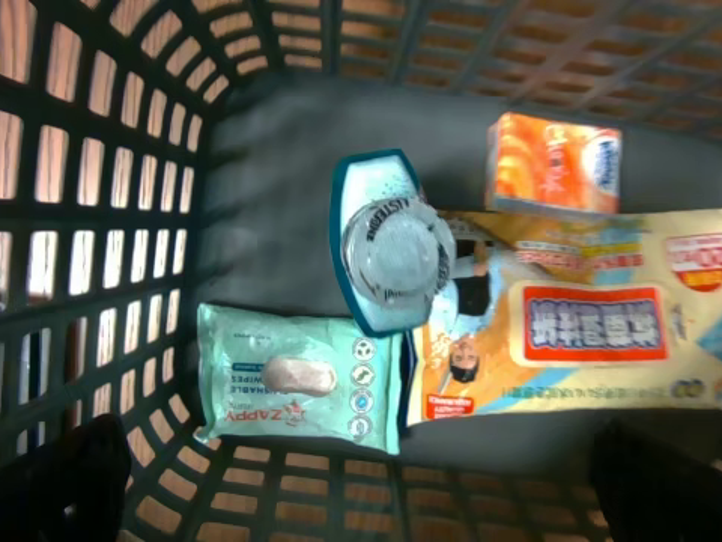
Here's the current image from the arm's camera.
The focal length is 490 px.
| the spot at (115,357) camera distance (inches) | 8.8 |
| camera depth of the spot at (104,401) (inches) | 8.5 |
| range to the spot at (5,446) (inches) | 6.4 |
